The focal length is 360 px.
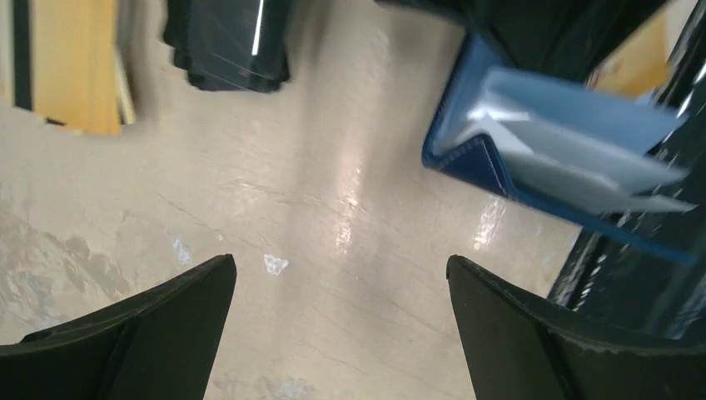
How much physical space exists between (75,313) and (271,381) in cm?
16.9

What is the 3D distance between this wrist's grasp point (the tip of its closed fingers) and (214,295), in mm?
49

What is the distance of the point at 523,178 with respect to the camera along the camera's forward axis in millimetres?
150

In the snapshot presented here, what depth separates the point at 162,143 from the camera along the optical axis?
23.2 cm

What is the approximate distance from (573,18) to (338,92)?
120 millimetres

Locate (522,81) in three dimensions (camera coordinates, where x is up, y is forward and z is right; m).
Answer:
(0.053, 0.154, 0.071)

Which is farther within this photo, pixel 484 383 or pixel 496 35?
pixel 496 35

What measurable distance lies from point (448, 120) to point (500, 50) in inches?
2.44

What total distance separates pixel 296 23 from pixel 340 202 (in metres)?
0.107

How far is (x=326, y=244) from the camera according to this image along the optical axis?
239mm

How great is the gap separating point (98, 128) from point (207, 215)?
0.263 feet

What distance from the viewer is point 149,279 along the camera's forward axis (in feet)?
0.874

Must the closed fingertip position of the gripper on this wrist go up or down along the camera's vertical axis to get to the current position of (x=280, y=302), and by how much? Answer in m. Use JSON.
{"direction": "down", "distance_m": 0.047}

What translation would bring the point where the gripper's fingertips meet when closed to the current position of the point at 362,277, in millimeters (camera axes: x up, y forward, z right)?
(-26, 95, 11)

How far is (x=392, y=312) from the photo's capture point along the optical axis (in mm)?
248

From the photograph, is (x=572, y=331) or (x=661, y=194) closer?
(x=572, y=331)

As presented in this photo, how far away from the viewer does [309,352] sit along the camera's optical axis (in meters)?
0.268

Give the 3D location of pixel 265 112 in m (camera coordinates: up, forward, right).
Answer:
(0.055, 0.217, -0.056)

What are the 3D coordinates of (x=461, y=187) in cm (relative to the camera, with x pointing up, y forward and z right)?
(1.0, 21.6, 6.2)

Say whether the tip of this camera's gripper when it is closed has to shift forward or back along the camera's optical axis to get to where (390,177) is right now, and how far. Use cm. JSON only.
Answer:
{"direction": "forward", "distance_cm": 7.1}

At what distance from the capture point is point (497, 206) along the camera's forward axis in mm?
217

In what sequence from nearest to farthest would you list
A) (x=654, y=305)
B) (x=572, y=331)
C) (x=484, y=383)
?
(x=572, y=331) < (x=484, y=383) < (x=654, y=305)

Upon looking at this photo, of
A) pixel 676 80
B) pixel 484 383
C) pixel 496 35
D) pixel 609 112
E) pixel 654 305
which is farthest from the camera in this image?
pixel 654 305

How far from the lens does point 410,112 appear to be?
20.7 centimetres

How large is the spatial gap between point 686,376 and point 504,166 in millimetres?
110

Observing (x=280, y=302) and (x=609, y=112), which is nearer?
(x=609, y=112)

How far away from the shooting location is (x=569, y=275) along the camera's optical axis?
0.732ft
